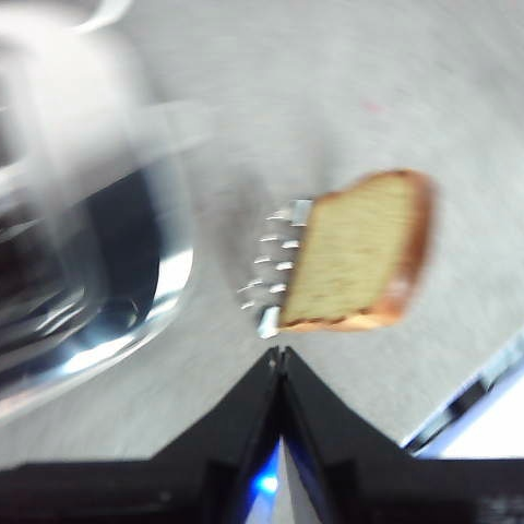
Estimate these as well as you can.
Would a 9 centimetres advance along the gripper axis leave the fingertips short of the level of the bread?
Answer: Yep
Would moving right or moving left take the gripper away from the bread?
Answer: left
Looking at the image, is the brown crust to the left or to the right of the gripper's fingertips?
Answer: right
